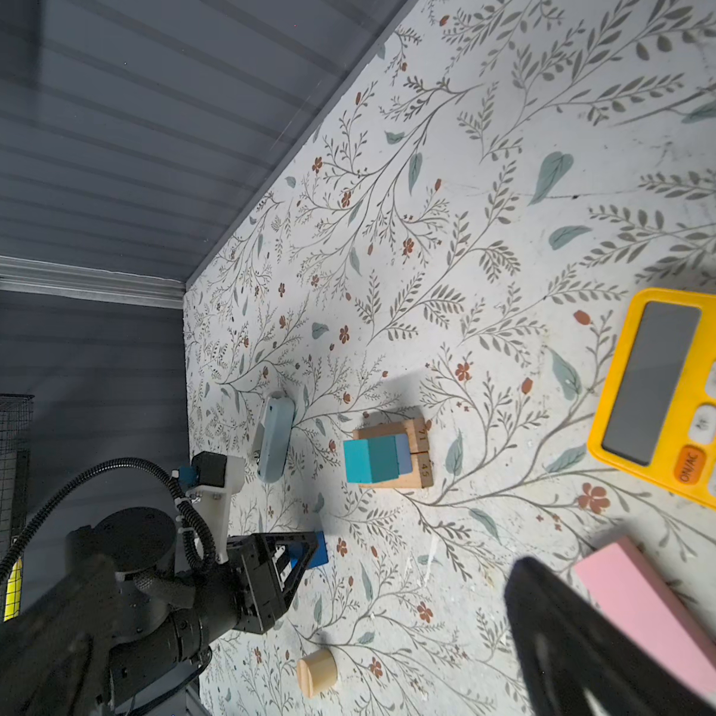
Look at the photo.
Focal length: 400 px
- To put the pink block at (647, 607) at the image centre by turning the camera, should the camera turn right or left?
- Right.
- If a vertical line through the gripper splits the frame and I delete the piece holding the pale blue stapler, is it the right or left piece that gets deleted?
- Left.
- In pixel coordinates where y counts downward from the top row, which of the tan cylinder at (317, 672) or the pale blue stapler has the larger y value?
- The tan cylinder.
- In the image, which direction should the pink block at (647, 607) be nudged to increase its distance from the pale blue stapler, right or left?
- Right.
